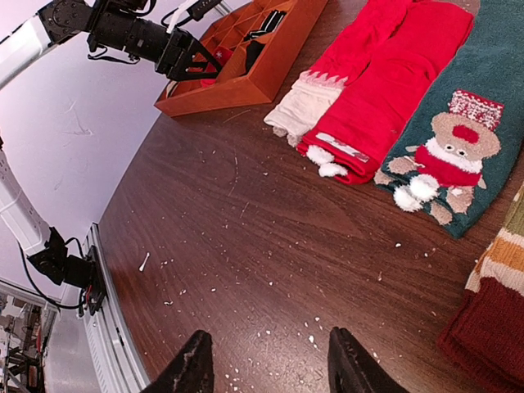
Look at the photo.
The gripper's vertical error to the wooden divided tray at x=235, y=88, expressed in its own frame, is 7.8 centimeters up.
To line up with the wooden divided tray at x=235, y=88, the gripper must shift left.
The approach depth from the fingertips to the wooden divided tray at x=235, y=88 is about 31.9 centimeters.
